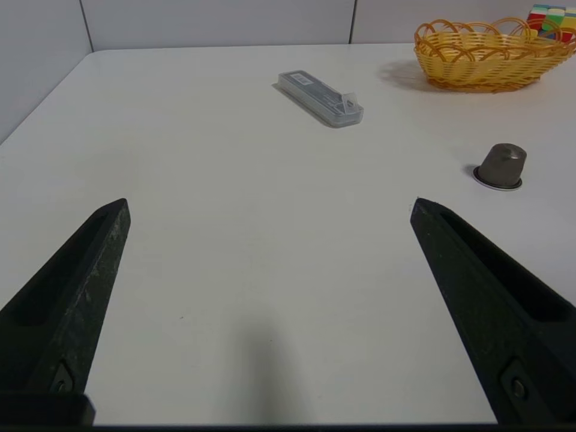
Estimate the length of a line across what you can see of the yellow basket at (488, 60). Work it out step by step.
Physical span ≈ 16.7 cm
Edge pixels: (417, 57), (574, 53)
Apparent span = sqrt((574 - 417)^2 + (57 - 53)^2) = 157 px
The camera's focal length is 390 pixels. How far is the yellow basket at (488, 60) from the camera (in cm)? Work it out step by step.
Distance = focal length * physical span / apparent span = 390 * 16.7 / 157 = 41.5 cm
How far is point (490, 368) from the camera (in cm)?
8.4
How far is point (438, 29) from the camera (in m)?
0.578
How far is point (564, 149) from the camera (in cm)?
34.9
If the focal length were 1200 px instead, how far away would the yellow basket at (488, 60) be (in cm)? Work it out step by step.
Distance = focal length * physical span / apparent span = 1200 * 16.7 / 157 = 127.6 cm
